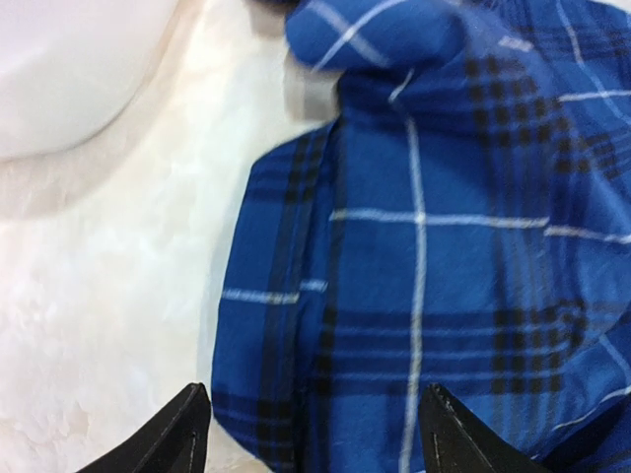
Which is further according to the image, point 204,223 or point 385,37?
point 204,223

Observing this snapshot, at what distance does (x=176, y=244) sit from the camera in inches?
6.32

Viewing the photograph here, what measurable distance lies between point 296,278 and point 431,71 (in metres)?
0.107

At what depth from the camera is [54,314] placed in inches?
5.88

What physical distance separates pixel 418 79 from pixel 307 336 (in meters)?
0.121

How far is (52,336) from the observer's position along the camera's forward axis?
0.478 ft

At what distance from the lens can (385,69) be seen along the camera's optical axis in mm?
135

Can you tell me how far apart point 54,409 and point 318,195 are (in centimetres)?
19.3

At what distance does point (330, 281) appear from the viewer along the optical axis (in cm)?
14.1

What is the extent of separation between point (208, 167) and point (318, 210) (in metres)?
0.068

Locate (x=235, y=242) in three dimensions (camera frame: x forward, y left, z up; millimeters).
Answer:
(147, 35, -5)

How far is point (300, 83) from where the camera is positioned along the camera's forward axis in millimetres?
188

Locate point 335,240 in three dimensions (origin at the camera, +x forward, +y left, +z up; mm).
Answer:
(146, -10, -4)

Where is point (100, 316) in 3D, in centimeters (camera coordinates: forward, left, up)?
(15.0, 11.3, -4.6)

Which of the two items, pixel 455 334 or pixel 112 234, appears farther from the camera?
pixel 112 234

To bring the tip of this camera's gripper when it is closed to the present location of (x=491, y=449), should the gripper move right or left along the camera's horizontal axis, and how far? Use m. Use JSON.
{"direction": "right", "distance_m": 0.038}

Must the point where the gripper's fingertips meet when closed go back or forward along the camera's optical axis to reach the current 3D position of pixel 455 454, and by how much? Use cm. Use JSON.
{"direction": "back", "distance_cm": 2.6}

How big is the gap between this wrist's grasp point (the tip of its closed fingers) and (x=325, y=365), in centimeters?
3.9

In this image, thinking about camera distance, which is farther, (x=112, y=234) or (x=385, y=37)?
(x=112, y=234)

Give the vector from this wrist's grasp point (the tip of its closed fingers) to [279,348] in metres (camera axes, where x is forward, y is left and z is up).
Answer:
(0.041, 0.014, 0.004)

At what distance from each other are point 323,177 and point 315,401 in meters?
0.100

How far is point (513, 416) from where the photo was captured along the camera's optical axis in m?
0.113

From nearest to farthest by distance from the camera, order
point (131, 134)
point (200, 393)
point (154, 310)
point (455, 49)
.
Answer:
point (200, 393), point (455, 49), point (154, 310), point (131, 134)

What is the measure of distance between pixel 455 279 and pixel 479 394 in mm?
53

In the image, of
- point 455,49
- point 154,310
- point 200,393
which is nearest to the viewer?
point 200,393

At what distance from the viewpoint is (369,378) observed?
0.128 meters

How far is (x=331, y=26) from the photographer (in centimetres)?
12.8
